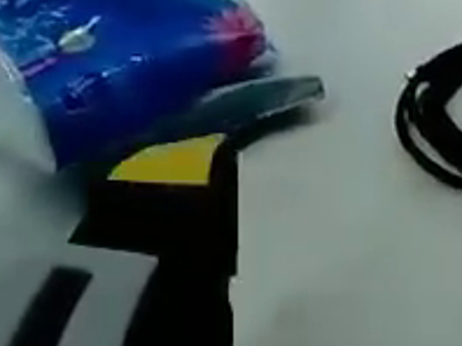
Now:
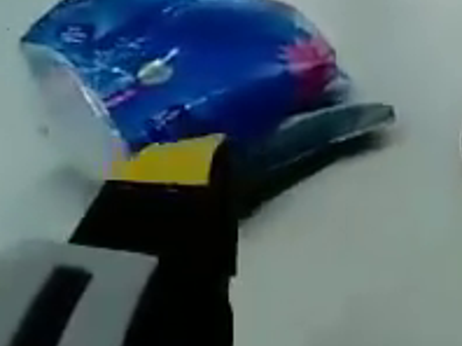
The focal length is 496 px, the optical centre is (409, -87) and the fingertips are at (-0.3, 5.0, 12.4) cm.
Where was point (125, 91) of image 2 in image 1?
[45, 59]
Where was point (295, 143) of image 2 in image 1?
[219, 117]
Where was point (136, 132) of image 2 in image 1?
[51, 99]
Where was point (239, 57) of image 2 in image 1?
[162, 27]
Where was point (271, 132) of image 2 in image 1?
[193, 104]
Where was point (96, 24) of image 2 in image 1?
out of view
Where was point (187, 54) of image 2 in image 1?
[109, 23]
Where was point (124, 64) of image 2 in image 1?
[47, 32]
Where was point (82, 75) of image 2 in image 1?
[1, 42]
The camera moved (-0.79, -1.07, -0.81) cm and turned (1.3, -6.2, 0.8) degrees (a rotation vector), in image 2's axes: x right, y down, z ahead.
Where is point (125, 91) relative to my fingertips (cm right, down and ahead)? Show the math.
In image 1: (45, 59)
Lens distortion: large, but it mostly cancels out here
Without the rotation = (45, 59) rotated by (-1.3, 6.2, -0.8) degrees = (122, 65)
Disparity in y = 65 - 91 = -26 px
Pixels from centre = 65 - (-87) = 152 px
Depth = (focal length * move down - pixels from centre * move ahead) / disparity = (496 * (-1.07) - 152 * (-0.81)) / (-26) = (-530.72 - (-123.12)) / (-26) = -407.6 / (-26) = 15.7 cm
Right of the camera ≈ -10.8 cm
Down from the camera ≈ 6.8 cm
Offset = (right, down, depth) - fingertips = (-10.8, 6.8, 15.7) - (-0.3, 5.0, 12.4) = (-10.5, 1.8, 3.3) cm
Would the fingertips close on that exact spot? no
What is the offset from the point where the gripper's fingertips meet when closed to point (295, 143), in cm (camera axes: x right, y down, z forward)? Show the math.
In image 1: (219, 117)
Lens distortion: large, but it mostly cancels out here
Without the rotation = (219, 117) rotated by (-1.3, 6.2, -0.8) degrees = (280, 125)
Disparity in y = 125 - 143 = -18 px
Pixels from centre = 125 - (-87) = 212 px
Depth = (focal length * move down - pixels from centre * move ahead) / disparity = (496 * (-1.07) - 212 * (-0.81)) / (-18) = (-530.72 - (-171.72)) / (-18) = -359 / (-18) = 19.9 cm
Right of the camera ≈ -5.1 cm
Down from the camera ≈ 10.2 cm
Offset = (right, down, depth) - fingertips = (-5.1, 10.2, 19.9) - (-0.3, 5.0, 12.4) = (-4.8, 5.2, 7.5) cm
Would the fingertips close on that exact spot? no
